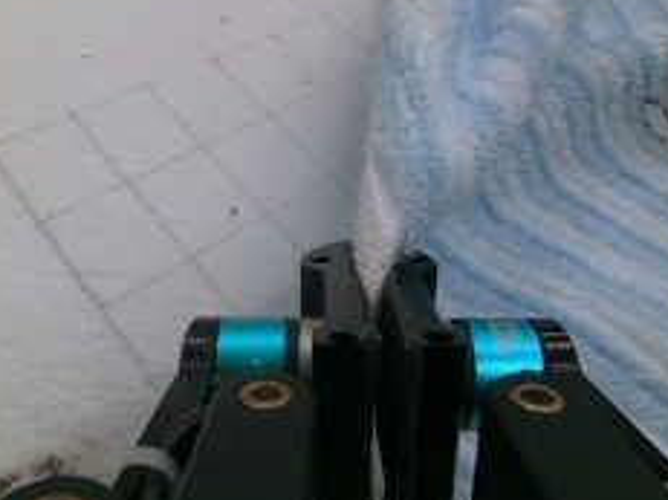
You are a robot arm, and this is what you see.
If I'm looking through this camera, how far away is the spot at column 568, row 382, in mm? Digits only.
74

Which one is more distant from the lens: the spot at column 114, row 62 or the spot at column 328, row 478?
spot at column 114, row 62

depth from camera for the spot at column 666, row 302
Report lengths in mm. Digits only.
128

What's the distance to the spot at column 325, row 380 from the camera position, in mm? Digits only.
78

